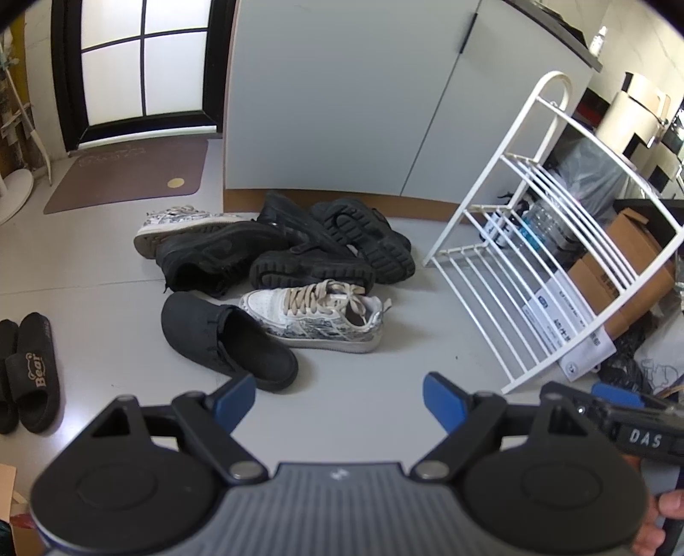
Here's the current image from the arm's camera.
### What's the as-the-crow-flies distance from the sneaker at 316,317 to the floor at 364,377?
158 mm

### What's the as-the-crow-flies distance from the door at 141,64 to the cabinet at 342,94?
816 mm

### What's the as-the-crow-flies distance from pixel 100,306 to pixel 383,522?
749 mm

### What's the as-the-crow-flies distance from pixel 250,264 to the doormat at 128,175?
642 mm

